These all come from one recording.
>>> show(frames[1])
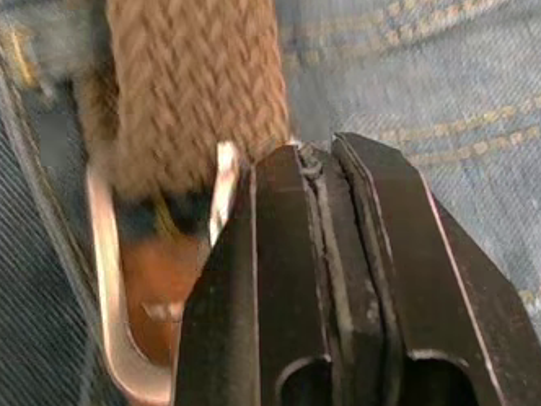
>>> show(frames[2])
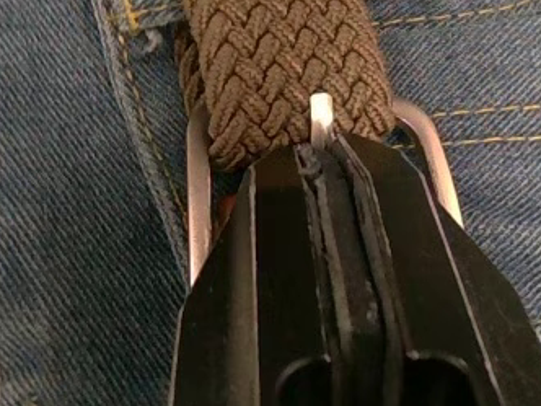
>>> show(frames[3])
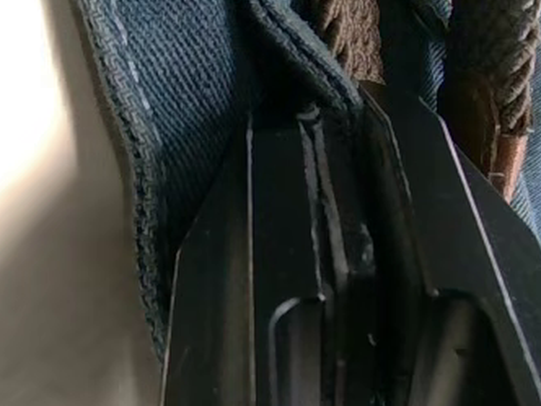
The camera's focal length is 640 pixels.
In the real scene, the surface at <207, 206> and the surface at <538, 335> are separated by 35 mm, point to point.
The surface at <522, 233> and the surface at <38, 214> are 55 mm apart.
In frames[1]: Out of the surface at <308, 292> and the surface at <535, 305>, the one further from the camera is the surface at <535, 305>.
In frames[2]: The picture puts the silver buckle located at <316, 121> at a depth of 93 mm.
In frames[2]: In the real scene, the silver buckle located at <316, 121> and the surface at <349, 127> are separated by 6 mm, point to point.
